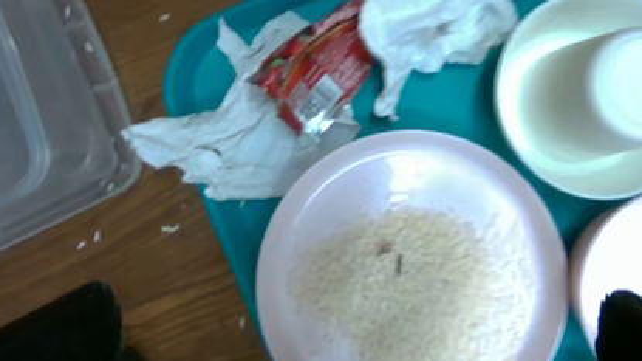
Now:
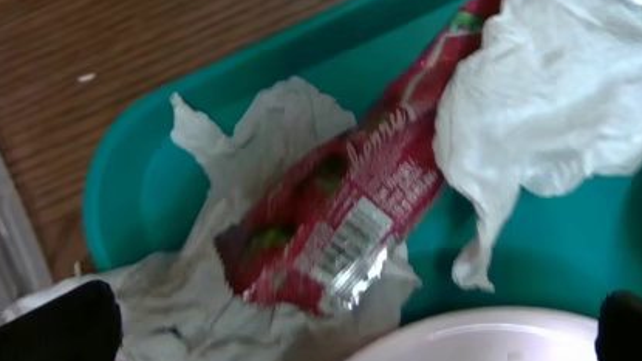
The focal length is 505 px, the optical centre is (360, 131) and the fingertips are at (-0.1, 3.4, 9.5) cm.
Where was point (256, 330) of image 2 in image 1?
[262, 156]
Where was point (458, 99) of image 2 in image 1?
[371, 4]
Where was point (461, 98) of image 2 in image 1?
[373, 3]
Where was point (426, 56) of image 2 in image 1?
out of view
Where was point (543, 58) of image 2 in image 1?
out of view
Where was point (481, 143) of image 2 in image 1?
[385, 29]
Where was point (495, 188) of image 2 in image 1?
[395, 55]
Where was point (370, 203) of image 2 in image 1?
[330, 79]
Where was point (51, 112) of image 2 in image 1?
[142, 38]
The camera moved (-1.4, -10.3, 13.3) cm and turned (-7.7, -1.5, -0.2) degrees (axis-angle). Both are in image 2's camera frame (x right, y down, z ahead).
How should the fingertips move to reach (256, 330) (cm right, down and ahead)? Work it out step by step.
Same point in image 1: (262, 156)
Lens distortion: small
Corrected for the turn = (262, 156) rotated by (7.7, 1.5, 0.2) degrees = (275, 88)
Shift in y = 88 - 330 = -242 px
Pixels from centre = 88 - 131 = -43 px
Depth = (focal length * move down - pixels from centre * move ahead) / shift = (505 * (-10.3) - (-43) * 13.3) / (-242) = (-5201.5 - (-571.9)) / (-242) = -4629.6 / (-242) = 19.1 cm
Right of the camera = (x - centre x) * depth / focal length = (256 - 360) * 19.1 / 505 = -3.9 cm
Down from the camera = (y - centre y) * depth / focal length = (330 - 131) * 19.1 / 505 = 7.5 cm
Offset = (right, down, depth) - fingertips = (-3.9, 7.5, 19.1) - (-0.1, 3.4, 9.5) = (-3.8, 4.1, 9.6) cm
Is that point where the fingertips would close? no
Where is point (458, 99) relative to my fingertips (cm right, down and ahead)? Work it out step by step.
Same point in image 1: (371, 4)
Lens distortion: small
Corrected for the turn = (371, 4) rotated by (7.7, 1.5, 0.2) degrees = (386, -71)
Shift in y = -71 - 99 = -170 px
Pixels from centre = -71 - 131 = -202 px
Depth = (focal length * move down - pixels from centre * move ahead) / shift = (505 * (-10.3) - (-202) * 13.3) / (-170) = (-5201.5 - (-2686.6)) / (-170) = -2514.9 / (-170) = 14.8 cm
Right of the camera = (x - centre x) * depth / focal length = (458 - 360) * 14.8 / 505 = 2.9 cm
Down from the camera = (y - centre y) * depth / focal length = (99 - 131) * 14.8 / 505 = -0.9 cm
Offset = (right, down, depth) - fingertips = (2.9, -0.9, 14.8) - (-0.1, 3.4, 9.5) = (3.0, -4.3, 5.3) cm
Is that point where the fingertips would close? no
